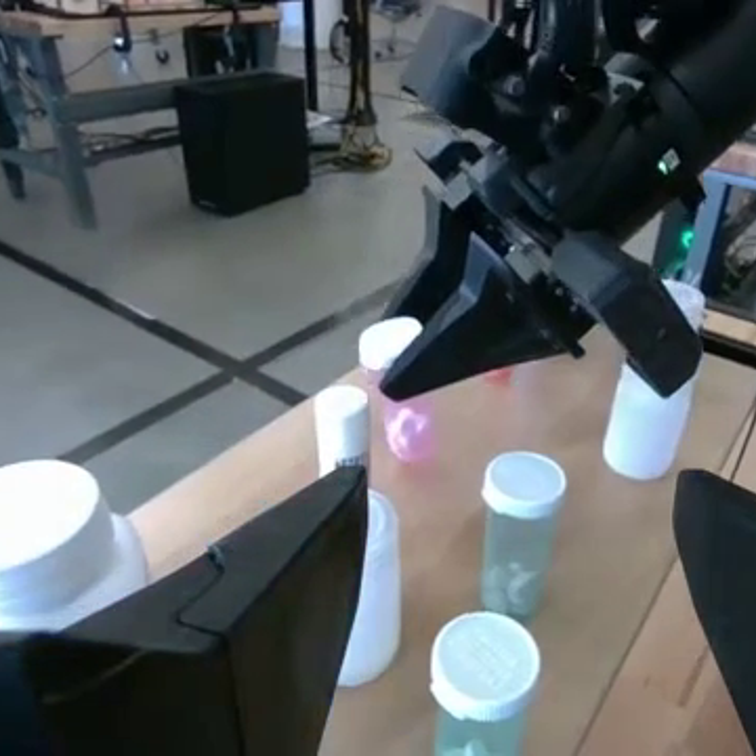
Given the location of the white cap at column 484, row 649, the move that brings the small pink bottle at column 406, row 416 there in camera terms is 3.5 cm right, 5.0 cm down and 16.0 cm back.
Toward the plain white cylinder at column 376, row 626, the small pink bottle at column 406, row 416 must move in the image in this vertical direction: down.
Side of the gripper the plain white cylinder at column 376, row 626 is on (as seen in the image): left
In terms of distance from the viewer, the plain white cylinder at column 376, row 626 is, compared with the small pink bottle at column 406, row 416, closer.
